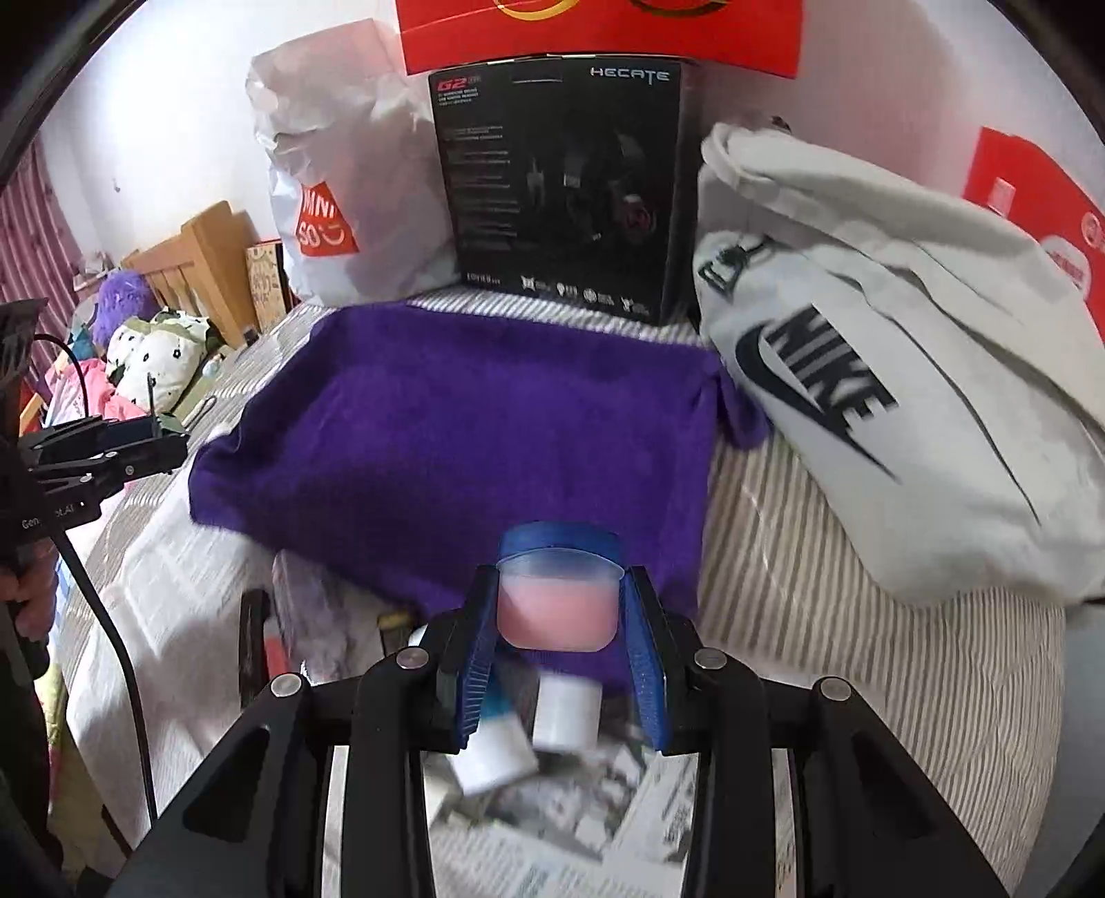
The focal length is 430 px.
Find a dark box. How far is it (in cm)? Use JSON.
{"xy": [570, 160], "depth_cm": 26.0}
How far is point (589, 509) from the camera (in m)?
0.240
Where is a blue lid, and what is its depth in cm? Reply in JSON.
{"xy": [543, 535], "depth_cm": 11.3}
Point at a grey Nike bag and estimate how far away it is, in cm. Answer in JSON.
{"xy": [822, 251], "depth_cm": 20.5}
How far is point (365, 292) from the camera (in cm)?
37.9
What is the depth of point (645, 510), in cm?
23.8
